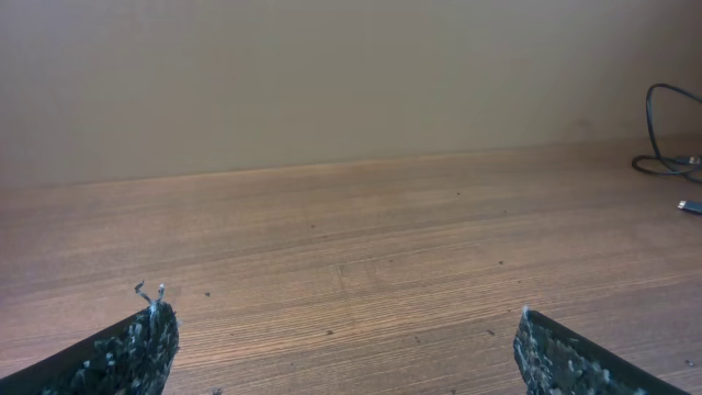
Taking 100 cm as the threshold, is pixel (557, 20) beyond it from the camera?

No

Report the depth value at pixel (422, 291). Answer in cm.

35.6 cm

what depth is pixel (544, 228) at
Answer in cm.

45.6 cm

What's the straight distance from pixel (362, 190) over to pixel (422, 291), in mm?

225 mm

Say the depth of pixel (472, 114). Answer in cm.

65.7 cm

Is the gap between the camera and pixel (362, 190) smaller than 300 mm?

No

